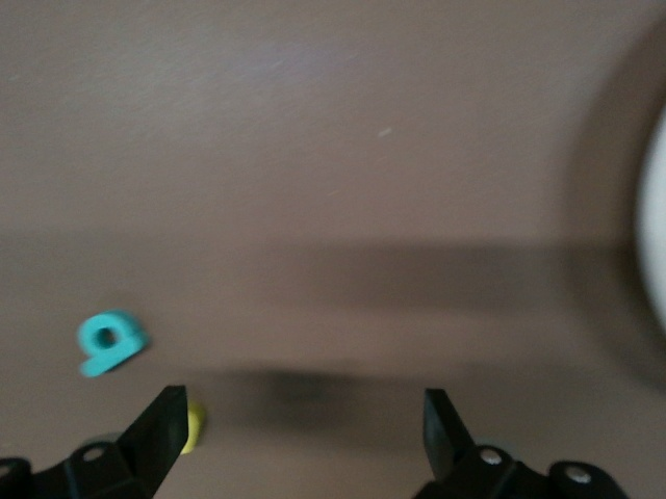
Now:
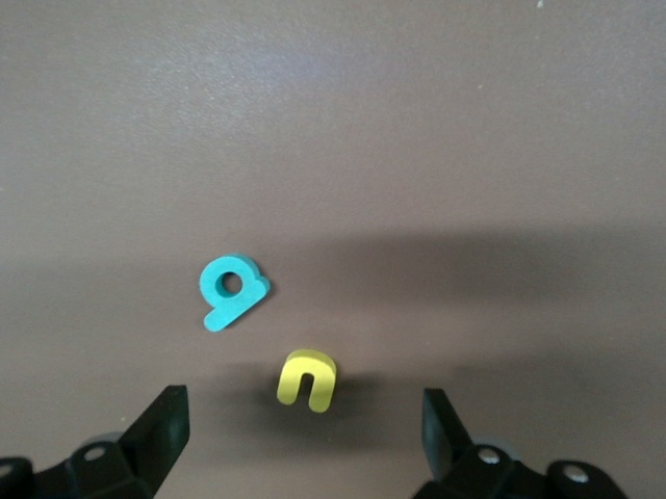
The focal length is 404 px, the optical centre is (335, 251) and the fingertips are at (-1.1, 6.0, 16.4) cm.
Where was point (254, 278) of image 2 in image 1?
[130, 333]
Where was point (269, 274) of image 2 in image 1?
[145, 330]
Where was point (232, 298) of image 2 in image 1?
[110, 349]
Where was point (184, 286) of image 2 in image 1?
[58, 340]
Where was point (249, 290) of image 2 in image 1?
[126, 343]
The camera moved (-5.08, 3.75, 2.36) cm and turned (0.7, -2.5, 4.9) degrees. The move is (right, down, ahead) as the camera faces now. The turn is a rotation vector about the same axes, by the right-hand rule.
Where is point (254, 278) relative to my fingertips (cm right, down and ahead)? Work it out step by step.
Match in image 1: (130, 333)
Lens distortion: small
With the camera's turn undone = (130, 333) rotated by (-0.7, 2.5, -4.9) degrees = (159, 353)
Disparity in x = 159 - 254 = -95 px
Pixels from centre = 159 - 335 = -176 px
Depth = (focal length × move right - pixels from centre × move ahead) / disparity = (404 × (-5.08) - (-176) × 2.36) / (-95) = (-2052.32 - (-415.36)) / (-95) = -1636.96 / (-95) = 17.2 cm
Right of the camera = (x - centre x) × depth / focal length = (254 - 335) × 17.2 / 404 = -3.4 cm
Down from the camera = (y - centre y) × depth / focal length = (278 - 251) × 17.2 / 404 = 1.1 cm
Offset = (right, down, depth) - fingertips = (-3.4, 1.1, 17.2) - (-1.1, 6.0, 16.4) = (-2.3, -4.9, 0.8) cm
Is that point where the fingertips would close? no
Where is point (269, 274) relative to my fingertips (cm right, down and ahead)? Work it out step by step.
Match in image 1: (145, 330)
Lens distortion: small
With the camera's turn undone = (145, 330) rotated by (-0.7, 2.5, -4.9) degrees = (173, 349)
Disparity in x = 173 - 269 = -96 px
Pixels from centre = 173 - 335 = -162 px
Depth = (focal length × move right - pixels from centre × move ahead) / disparity = (404 × (-5.08) - (-162) × 2.36) / (-96) = (-2052.32 - (-382.32)) / (-96) = -1670 / (-96) = 17.4 cm
Right of the camera = (x - centre x) × depth / focal length = (269 - 335) × 17.4 / 404 = -2.8 cm
Down from the camera = (y - centre y) × depth / focal length = (274 - 251) × 17.4 / 404 = 1.0 cm
Offset = (right, down, depth) - fingertips = (-2.8, 1.0, 17.4) - (-1.1, 6.0, 16.4) = (-1.7, -5.0, 1.0) cm
Is that point where the fingertips would close? no
